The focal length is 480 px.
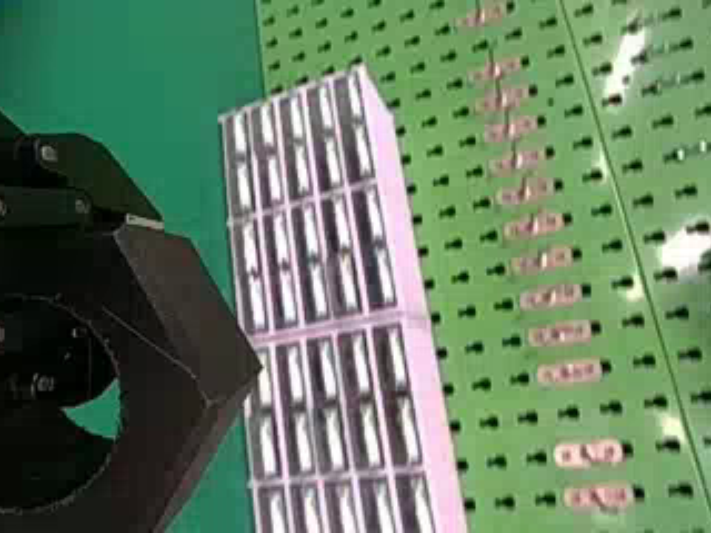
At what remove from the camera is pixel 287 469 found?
549 mm

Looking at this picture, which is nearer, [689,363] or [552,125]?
[689,363]

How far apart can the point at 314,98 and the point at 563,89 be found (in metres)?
0.35

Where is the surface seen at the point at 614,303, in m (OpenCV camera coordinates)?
(0.329, 0.047, 0.608)

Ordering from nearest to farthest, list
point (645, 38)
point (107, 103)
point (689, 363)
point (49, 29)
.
1. point (49, 29)
2. point (107, 103)
3. point (689, 363)
4. point (645, 38)

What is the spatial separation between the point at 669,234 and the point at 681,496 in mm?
311

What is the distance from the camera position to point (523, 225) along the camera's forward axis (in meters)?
0.66

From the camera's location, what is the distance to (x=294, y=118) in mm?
637

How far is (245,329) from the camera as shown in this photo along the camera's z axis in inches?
23.94

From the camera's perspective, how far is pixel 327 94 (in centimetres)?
62.8

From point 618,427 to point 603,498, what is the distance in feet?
0.28

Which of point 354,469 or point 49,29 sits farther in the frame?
point 354,469

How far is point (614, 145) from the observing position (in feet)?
2.11

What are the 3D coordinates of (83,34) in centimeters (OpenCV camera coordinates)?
(-27.3, -23.3, 47.8)

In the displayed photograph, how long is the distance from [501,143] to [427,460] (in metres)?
0.45

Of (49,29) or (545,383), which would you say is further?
(545,383)

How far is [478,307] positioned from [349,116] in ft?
1.01

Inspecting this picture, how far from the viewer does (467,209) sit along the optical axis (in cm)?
69.5

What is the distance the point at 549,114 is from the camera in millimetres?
681

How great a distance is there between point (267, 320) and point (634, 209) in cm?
49.2

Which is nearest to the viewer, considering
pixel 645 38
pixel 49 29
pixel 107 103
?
pixel 49 29

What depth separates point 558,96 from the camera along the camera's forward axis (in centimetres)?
68.1

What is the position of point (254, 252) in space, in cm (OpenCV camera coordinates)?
(-13.0, -1.9, 61.9)
